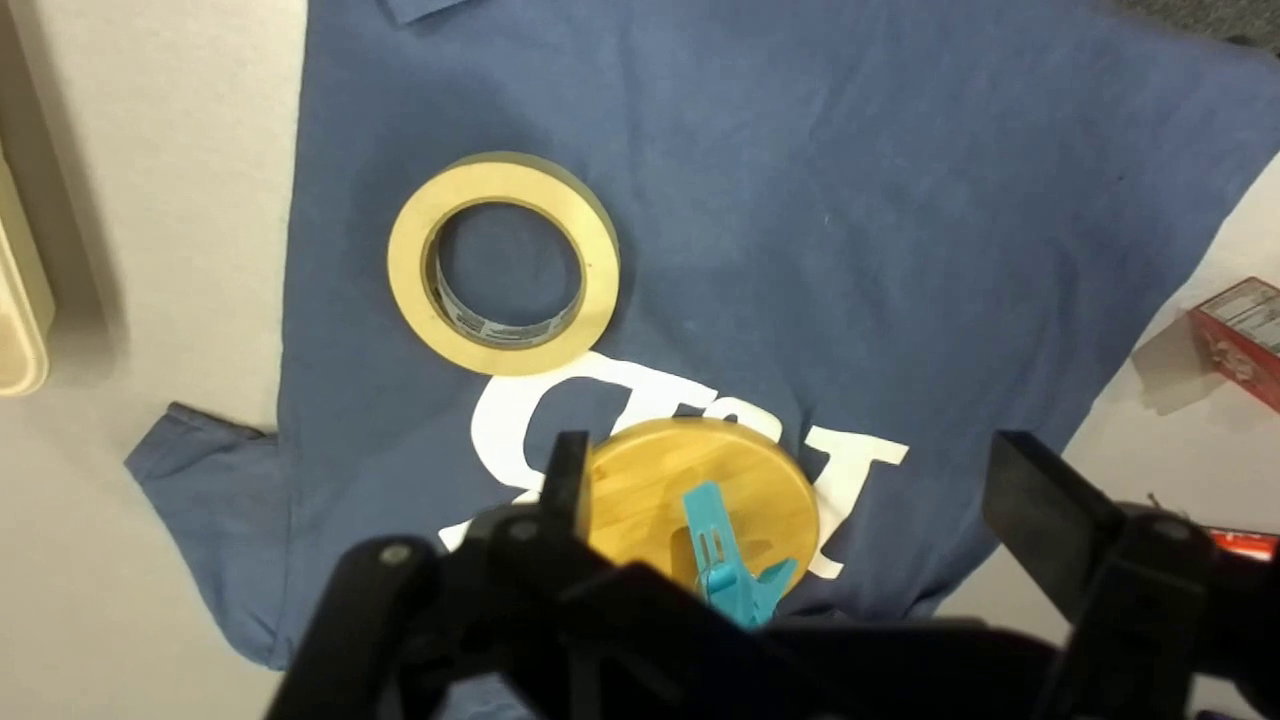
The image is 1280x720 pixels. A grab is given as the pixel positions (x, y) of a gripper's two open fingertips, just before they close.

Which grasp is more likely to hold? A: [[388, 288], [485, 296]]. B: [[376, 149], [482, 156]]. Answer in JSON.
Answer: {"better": "A", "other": "finger_hits_object"}

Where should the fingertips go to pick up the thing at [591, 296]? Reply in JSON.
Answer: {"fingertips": [[386, 201], [465, 242]]}

